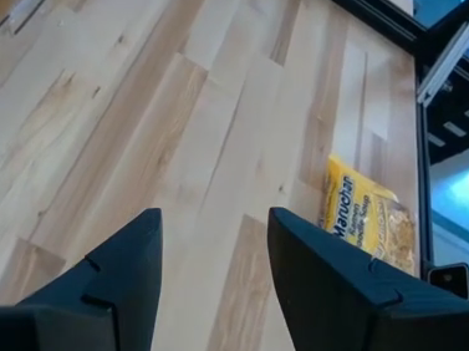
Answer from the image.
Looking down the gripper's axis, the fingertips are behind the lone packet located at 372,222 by 27.5cm.
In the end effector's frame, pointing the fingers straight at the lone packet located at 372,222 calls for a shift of 19.2cm right and 15.1cm down.
